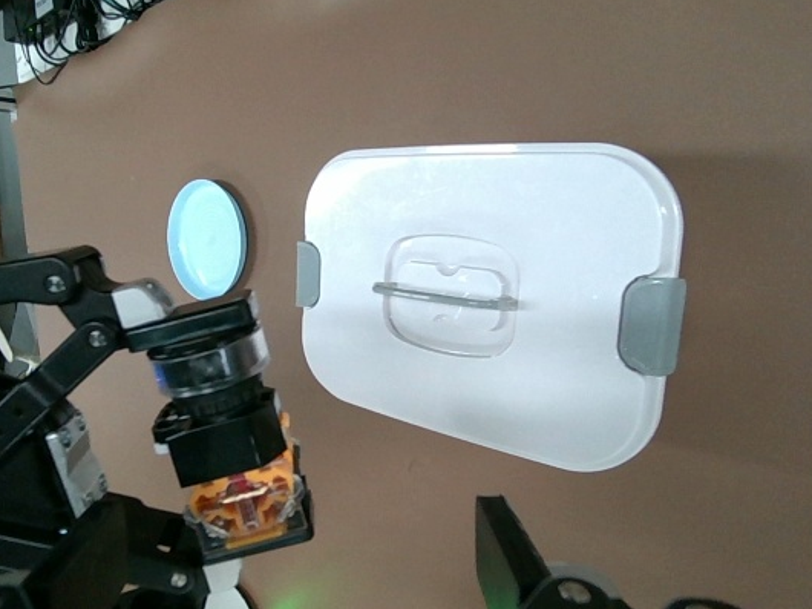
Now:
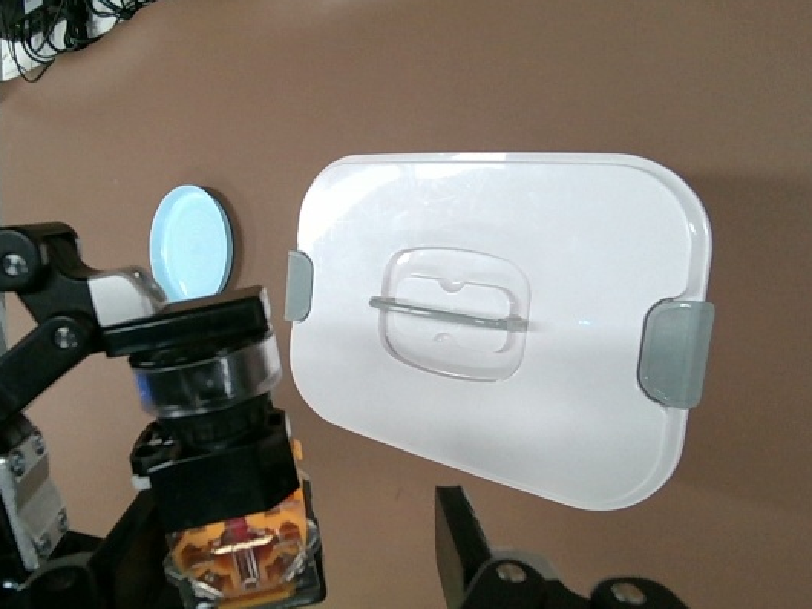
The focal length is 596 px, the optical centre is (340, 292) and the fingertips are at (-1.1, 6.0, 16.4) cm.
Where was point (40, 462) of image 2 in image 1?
[83, 437]
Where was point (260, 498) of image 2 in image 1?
[255, 458]
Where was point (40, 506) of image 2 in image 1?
[85, 471]
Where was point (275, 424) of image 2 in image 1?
[266, 399]
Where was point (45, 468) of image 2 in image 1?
[86, 441]
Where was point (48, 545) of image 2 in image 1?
[92, 501]
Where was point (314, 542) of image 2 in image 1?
[300, 492]
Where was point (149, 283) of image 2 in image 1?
[160, 291]
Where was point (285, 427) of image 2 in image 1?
[274, 402]
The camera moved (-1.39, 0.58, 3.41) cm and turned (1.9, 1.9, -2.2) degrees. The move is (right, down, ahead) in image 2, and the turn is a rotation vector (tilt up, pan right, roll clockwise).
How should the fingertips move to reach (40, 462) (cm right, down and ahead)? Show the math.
Match in image 1: (83, 437)
Lens distortion: small
Corrected for the turn = (83, 437) rotated by (-1.9, -1.9, 2.2) degrees = (51, 450)
Parallax in y = 450 - 462 = -12 px
Pixels from centre = 450 - 292 = 158 px
Depth = (focal length × move down - pixels from centre × move ahead) / parallax = (596 × 0.58 - 158 × 3.41) / (-12) = (345.68 - 538.78) / (-12) = -193.1 / (-12) = 16.1 cm
Right of the camera = (x - centre x) × depth / focal length = (40 - 340) × 16.1 / 596 = -8.1 cm
Down from the camera = (y - centre y) × depth / focal length = (462 - 292) × 16.1 / 596 = 4.6 cm
From the fingertips = (right, down, depth) - fingertips = (-8.1, 4.6, 16.1) - (-1.1, 6.0, 16.4) = (-7.0, -1.4, -0.3) cm
Between the fingers? no
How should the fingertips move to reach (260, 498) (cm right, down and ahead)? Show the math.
Match in image 1: (255, 458)
Lens distortion: small
Corrected for the turn = (255, 458) rotated by (-1.9, -1.9, 2.2) degrees = (227, 477)
Parallax in x = 227 - 260 = -33 px
Pixels from centre = 227 - 340 = -113 px
Depth = (focal length × move right - pixels from centre × move ahead) / parallax = (596 × (-1.39) - (-113) × 3.41) / (-33) = (-828.44 - (-385.33)) / (-33) = -443.11 / (-33) = 13.4 cm
Right of the camera = (x - centre x) × depth / focal length = (260 - 340) × 13.4 / 596 = -1.8 cm
Down from the camera = (y - centre y) × depth / focal length = (498 - 292) × 13.4 / 596 = 4.6 cm
From the fingertips = (right, down, depth) - fingertips = (-1.8, 4.6, 13.4) - (-1.1, 6.0, 16.4) = (-0.7, -1.4, -3.0) cm
Between the fingers? maybe
